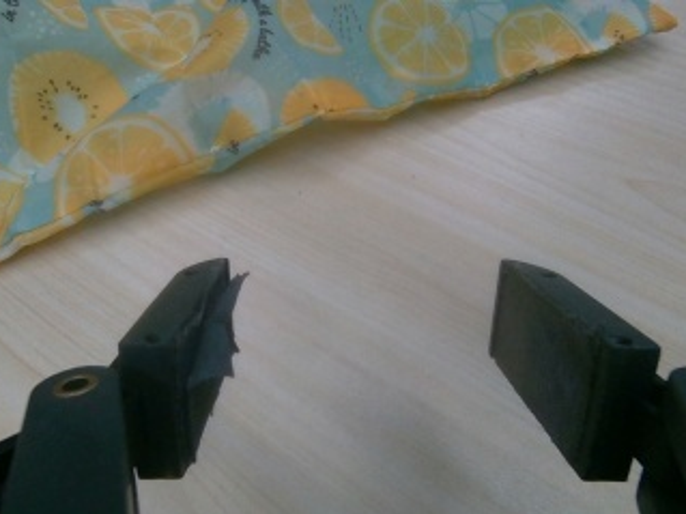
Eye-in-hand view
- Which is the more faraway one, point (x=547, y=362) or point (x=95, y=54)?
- Farther: point (x=95, y=54)
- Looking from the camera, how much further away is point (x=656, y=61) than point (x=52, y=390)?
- Point (x=656, y=61) sits 17.3 cm further back.
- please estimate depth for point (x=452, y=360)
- 14.4 cm or so.
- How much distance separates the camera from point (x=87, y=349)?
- Roughly 14.1 cm from the viewpoint.
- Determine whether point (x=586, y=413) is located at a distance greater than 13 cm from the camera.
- no
